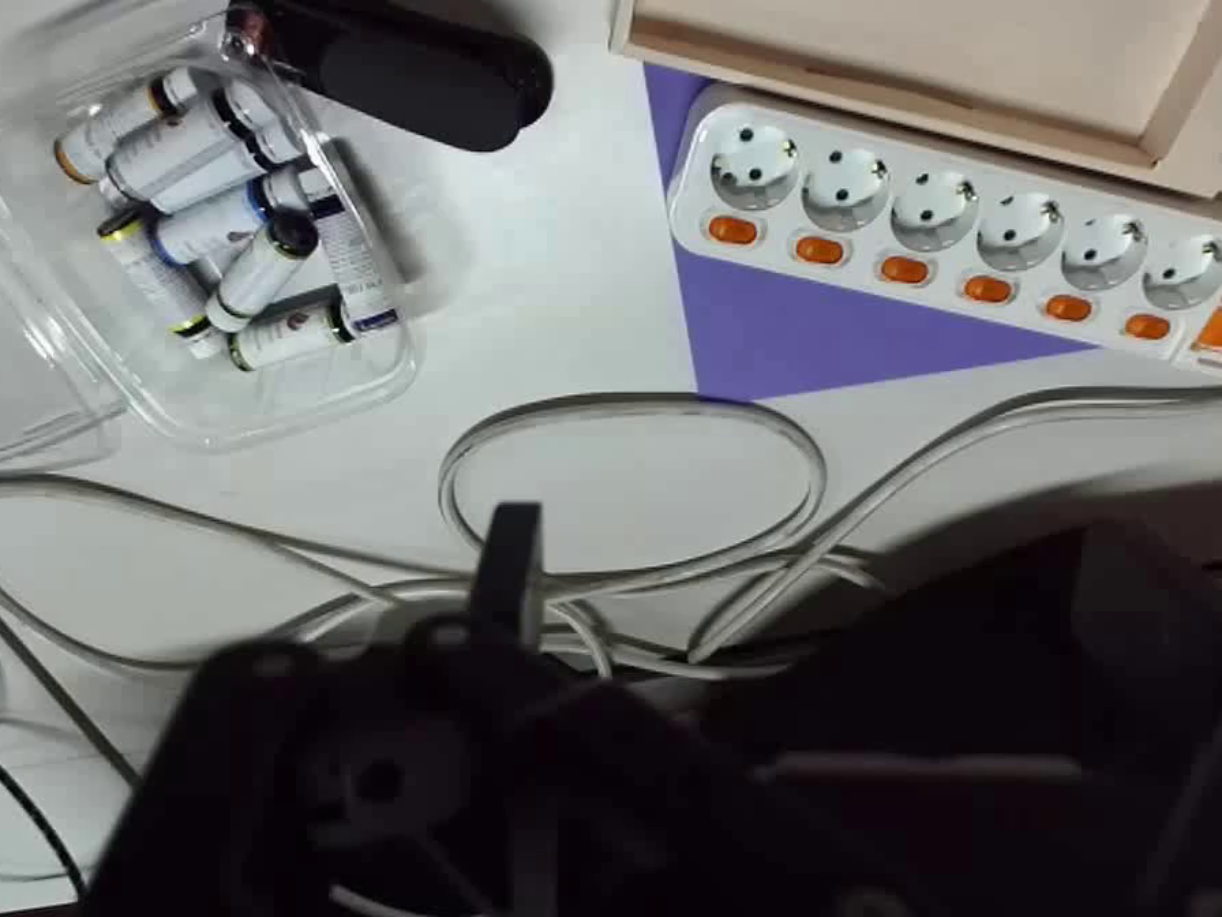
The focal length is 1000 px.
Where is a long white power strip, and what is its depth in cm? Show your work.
Location: (832, 198)
Opposite edges: (987, 318), (1024, 161)
Apparent span = sqrt((1024 - 987)**2 + (318 - 161)**2) = 161 px
Real span ~ 7.7 cm
Distance = focal length * real span / apparent span = 1000 * 7.7 / 161 = 47.8 cm
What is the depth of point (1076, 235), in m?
0.47
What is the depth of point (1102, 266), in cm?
48.4
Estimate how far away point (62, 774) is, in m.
0.75
